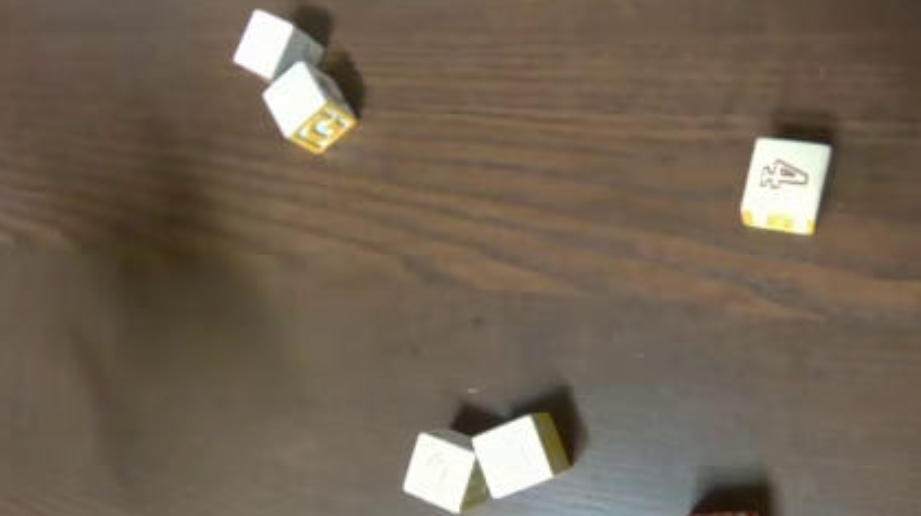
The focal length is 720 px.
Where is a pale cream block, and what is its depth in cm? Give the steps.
Pixel: (522, 453)
Edges: (481, 469), (559, 438)
Span in pixels = √((559 - 481)² + (469 - 438)²) = 84 px
Real span ≈ 3.8 cm
Depth = focal length · real span / span in pixels = 720 · 3.8 / 84 = 32.6 cm
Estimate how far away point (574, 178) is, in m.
0.35
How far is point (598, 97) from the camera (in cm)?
34.6
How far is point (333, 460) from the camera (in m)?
0.39
